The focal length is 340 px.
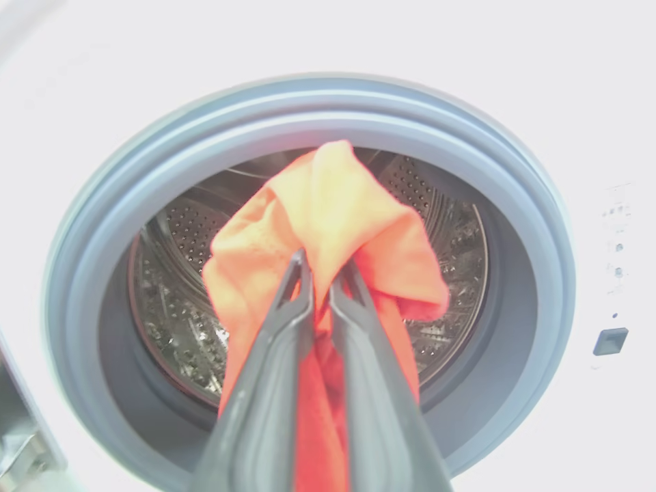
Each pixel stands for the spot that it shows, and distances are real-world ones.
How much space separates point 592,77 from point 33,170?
0.937ft

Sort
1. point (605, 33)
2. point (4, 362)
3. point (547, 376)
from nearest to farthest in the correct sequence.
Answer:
point (605, 33), point (4, 362), point (547, 376)

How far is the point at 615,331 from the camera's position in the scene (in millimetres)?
237

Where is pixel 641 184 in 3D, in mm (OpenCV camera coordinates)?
(184, -36, 190)

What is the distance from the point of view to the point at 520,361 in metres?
0.263

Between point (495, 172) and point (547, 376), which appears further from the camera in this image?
point (547, 376)

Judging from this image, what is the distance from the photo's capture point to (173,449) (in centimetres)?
25.5

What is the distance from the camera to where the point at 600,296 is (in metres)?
0.225

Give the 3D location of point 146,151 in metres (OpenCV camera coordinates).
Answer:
(-0.087, -0.045, 0.159)

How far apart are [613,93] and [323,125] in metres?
0.150

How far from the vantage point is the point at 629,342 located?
0.241m

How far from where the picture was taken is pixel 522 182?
7.24 inches

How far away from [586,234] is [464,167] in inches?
3.87

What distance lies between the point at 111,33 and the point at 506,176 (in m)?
0.203

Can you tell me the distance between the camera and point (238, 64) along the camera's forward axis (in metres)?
0.153

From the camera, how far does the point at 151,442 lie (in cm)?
24.1

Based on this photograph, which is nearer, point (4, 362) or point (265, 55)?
point (265, 55)

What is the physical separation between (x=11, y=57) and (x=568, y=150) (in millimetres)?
270

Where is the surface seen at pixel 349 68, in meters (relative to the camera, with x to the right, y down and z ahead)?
(0.010, -0.084, 0.156)

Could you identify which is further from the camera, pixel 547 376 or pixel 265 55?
pixel 547 376

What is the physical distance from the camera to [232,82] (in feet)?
0.513

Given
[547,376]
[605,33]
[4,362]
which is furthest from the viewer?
[547,376]

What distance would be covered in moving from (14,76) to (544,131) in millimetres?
254
